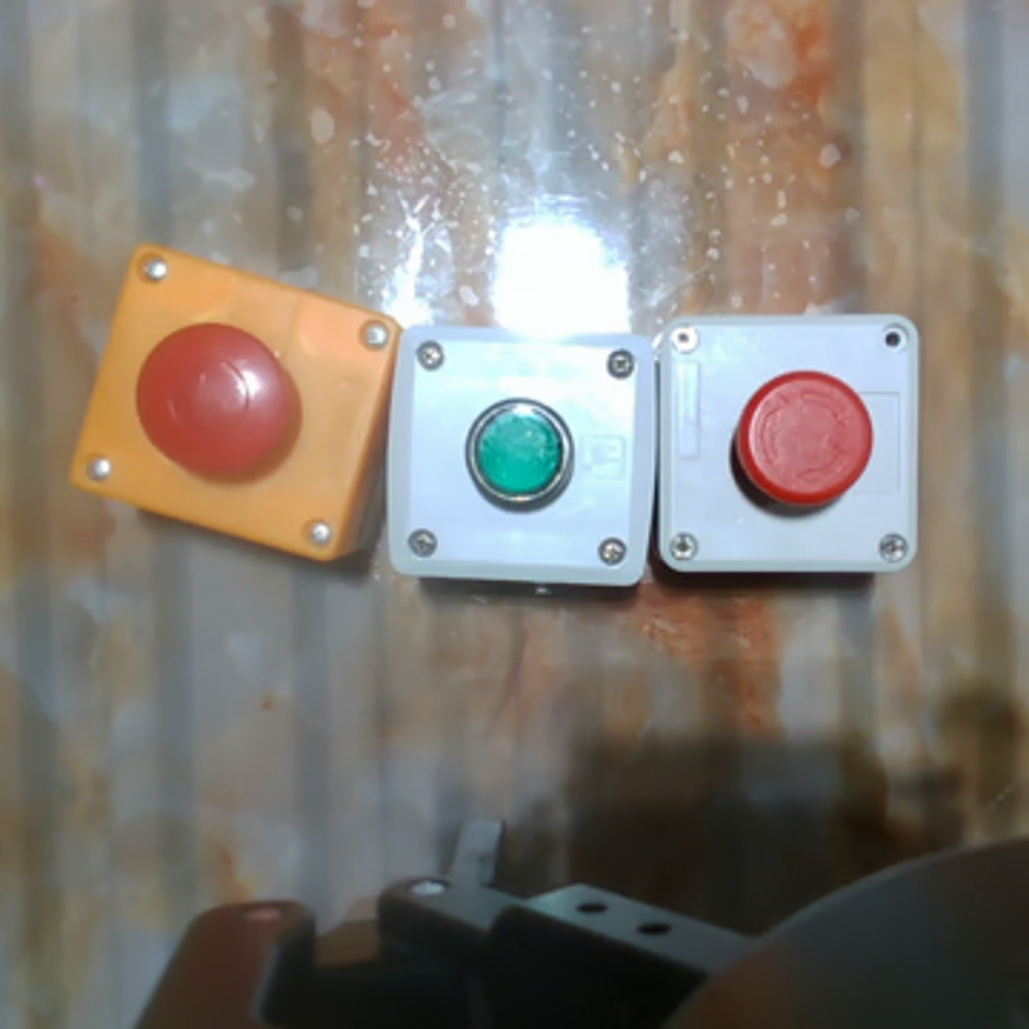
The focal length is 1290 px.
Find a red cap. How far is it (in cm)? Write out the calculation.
Pixel: (212, 395)
Edge pixels: (158, 344), (269, 455)
Span in pixels = √((269 - 158)² + (455 - 344)²) = 157 px
True span ≈ 4.1 cm
Depth = focal length × true span / span in pixels = 1290 × 4.1 / 157 = 33.7 cm
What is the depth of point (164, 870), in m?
0.432
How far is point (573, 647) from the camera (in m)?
0.431
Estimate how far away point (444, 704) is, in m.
0.431
